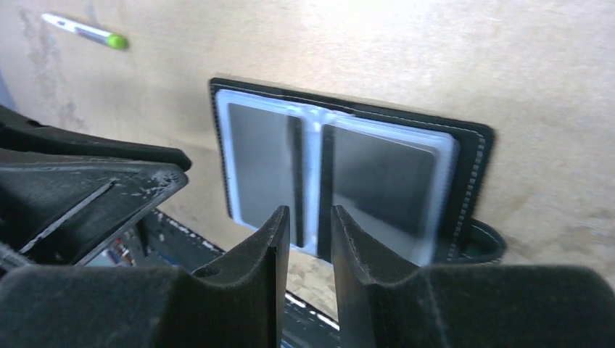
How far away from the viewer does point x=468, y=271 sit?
I'd say 3.4 centimetres.
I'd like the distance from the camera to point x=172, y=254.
Estimated at 34.0 centimetres.
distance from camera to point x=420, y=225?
I'd say 14.7 centimetres.
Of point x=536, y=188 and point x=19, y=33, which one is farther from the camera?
Point x=19, y=33 is farther.
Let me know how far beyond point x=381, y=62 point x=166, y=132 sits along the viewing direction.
The gap is 12.2 centimetres.
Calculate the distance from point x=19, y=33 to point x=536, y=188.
Around 50.5 centimetres.
